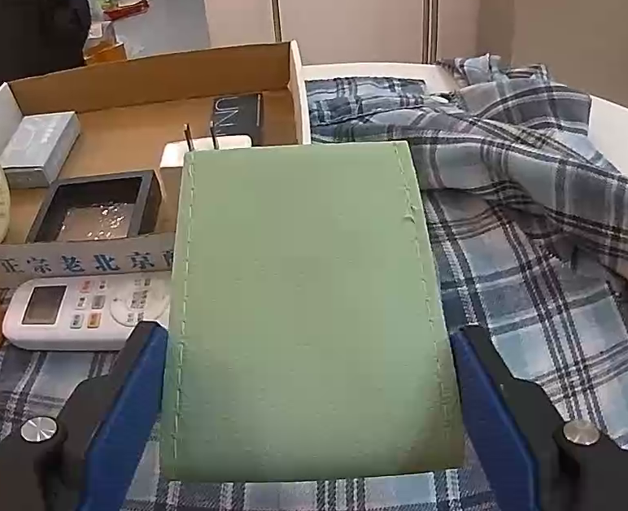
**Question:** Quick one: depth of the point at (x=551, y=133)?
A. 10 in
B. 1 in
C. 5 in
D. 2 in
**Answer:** A. 10 in

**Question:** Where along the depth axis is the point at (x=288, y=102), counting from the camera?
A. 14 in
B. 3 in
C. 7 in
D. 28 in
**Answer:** A. 14 in

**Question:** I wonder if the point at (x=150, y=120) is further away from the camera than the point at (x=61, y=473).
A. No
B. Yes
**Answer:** B. Yes

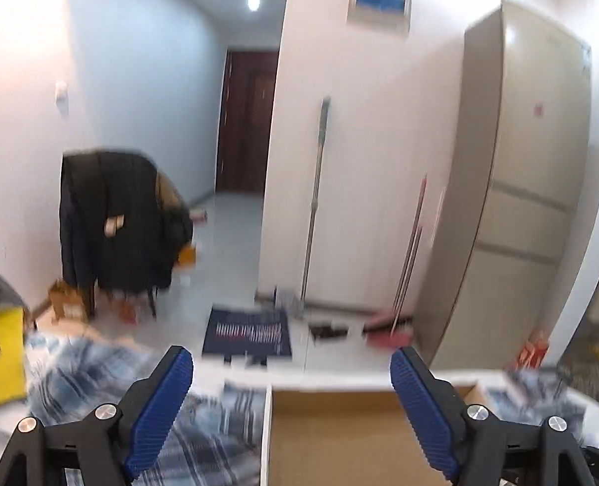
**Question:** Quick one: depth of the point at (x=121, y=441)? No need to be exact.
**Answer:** 2 in

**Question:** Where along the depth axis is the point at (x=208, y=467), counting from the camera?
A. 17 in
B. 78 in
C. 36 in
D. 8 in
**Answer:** D. 8 in

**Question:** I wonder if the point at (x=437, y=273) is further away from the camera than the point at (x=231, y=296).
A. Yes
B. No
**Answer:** B. No

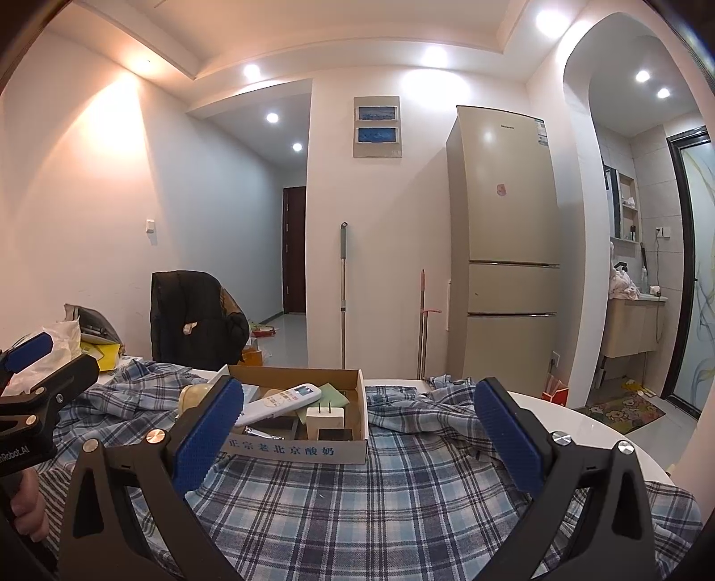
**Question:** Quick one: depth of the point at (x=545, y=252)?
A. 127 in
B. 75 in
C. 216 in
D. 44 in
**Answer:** D. 44 in

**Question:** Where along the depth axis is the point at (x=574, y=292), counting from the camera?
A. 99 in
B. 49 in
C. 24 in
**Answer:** B. 49 in

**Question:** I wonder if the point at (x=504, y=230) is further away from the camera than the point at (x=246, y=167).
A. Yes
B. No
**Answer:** B. No

